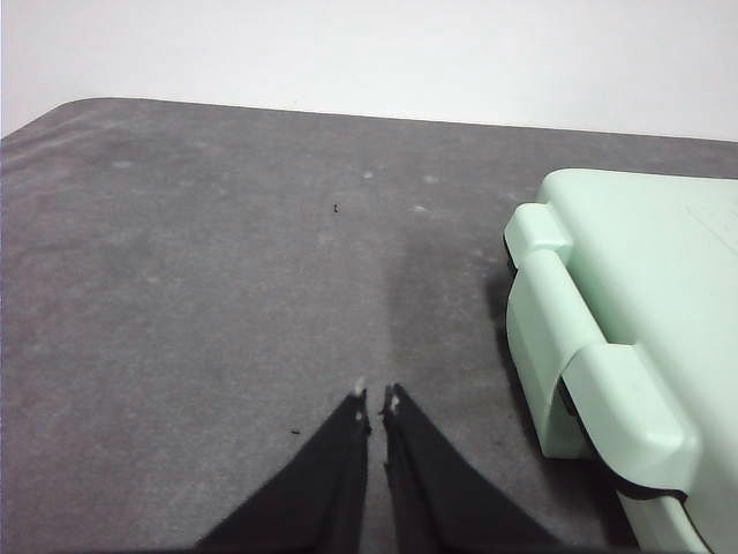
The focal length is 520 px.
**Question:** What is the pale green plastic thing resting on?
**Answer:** A dark grey surface

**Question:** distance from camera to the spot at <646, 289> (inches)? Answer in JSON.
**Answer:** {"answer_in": 8.8}

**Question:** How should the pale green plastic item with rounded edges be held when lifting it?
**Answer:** Hold it firmly, because its smooth sides could slip.

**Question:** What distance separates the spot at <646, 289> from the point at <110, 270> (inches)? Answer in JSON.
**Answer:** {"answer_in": 12.7}

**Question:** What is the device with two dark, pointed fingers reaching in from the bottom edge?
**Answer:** Gripper

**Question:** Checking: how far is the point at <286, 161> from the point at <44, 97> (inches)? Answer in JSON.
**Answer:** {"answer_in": 14.4}

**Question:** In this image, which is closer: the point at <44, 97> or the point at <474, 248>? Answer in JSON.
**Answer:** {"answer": "point at <474, 248>"}

